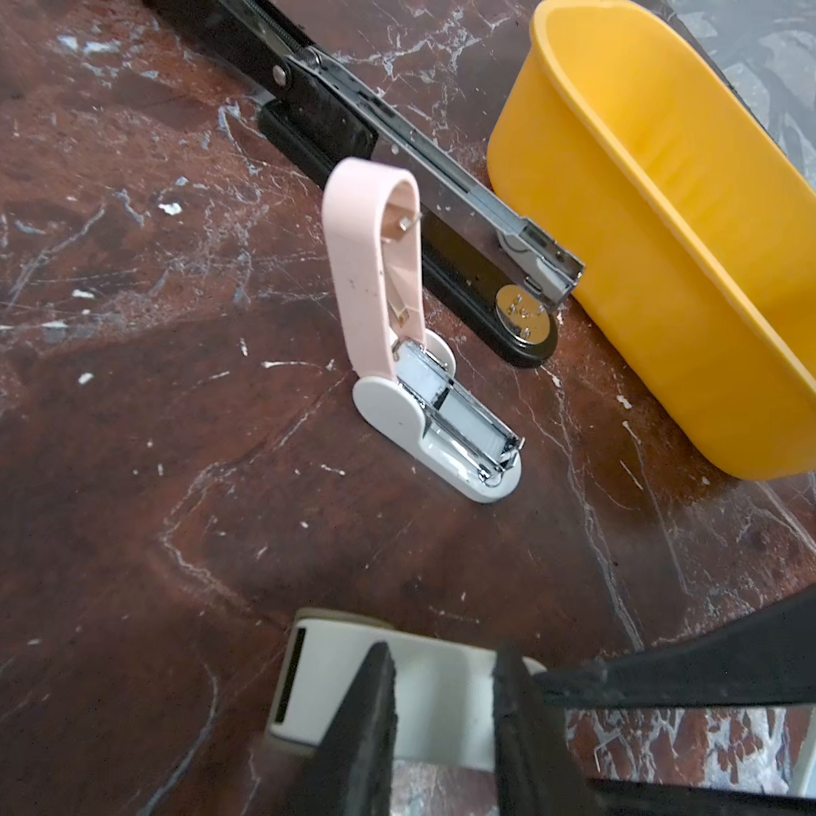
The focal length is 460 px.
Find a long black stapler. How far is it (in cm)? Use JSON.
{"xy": [483, 284], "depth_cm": 19.9}
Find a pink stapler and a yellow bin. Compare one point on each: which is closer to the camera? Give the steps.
Pink stapler: at (411, 400), depth ≈ 14.1 cm
Yellow bin: at (733, 290), depth ≈ 17.4 cm
Comparison: 14.1 < 17.4
Answer: pink stapler
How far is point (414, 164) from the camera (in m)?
0.174
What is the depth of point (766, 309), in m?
0.311
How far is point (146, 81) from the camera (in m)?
0.174
